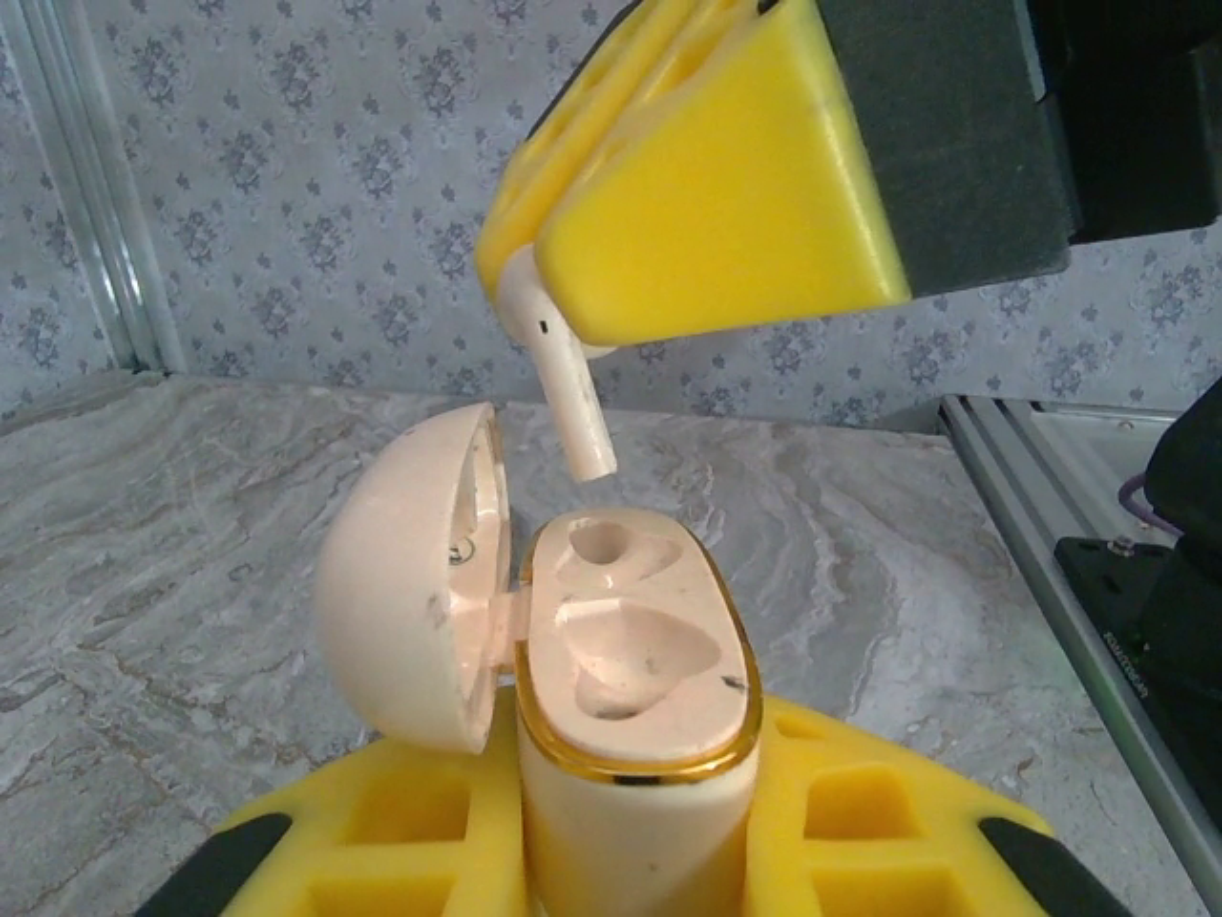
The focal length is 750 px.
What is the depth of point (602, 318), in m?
0.080
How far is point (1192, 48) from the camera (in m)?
0.084
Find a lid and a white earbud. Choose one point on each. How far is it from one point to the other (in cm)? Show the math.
Lid: pixel (411, 574), depth ≈ 6.2 cm
White earbud: pixel (564, 373), depth ≈ 8.3 cm
Gap in the image plane ≈ 2.2 cm
Depth gap = 8.3 - 6.2 = 2.1 cm
Total distance = sqrt(gap in the image plane^2 + depth gap^2) = sqrt(2.2^2 + 2.1^2) = 3.0 cm
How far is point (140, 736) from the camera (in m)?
0.315
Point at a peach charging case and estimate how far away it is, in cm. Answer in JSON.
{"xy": [640, 660], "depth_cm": 7.0}
